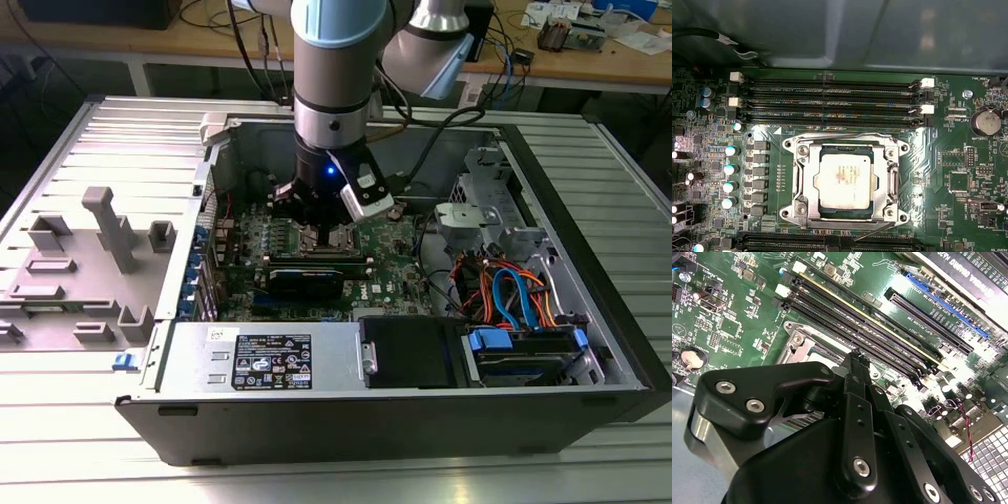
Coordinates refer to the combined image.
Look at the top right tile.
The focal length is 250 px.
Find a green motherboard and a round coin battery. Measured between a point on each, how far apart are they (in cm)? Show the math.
Green motherboard: at (958, 205), depth: about 19.9 cm
Round coin battery: at (986, 121), depth: about 19.7 cm
Offset across the image: about 7.1 cm
Depth offset = 19.9 - 19.7 = 0.2 cm
Total distance = sqrt(offset across the image^2 + depth offset^2) = sqrt(7.1^2 + 0.2^2) = 7.1 cm
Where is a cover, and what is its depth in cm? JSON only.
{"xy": [893, 176], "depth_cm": 19.4}
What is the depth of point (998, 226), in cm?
19.8
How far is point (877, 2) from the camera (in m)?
0.120
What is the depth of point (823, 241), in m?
0.191
